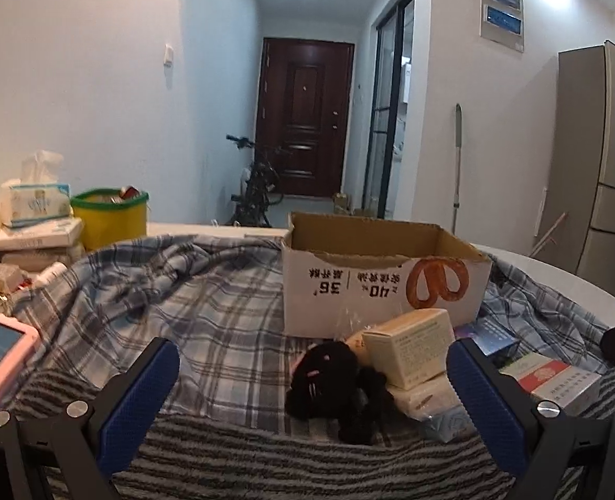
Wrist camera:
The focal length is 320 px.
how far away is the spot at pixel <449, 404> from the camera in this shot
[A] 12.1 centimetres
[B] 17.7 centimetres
[B]
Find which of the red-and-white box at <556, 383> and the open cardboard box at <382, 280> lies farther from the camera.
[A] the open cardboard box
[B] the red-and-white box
[A]
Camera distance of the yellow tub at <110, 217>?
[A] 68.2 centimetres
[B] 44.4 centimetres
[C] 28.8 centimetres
[B]
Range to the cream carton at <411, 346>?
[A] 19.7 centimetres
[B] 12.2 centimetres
[A]
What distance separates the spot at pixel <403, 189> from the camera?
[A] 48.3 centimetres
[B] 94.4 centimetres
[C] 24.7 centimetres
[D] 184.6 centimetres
[D]
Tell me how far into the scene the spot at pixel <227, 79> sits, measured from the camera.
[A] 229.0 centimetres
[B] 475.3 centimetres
[A]
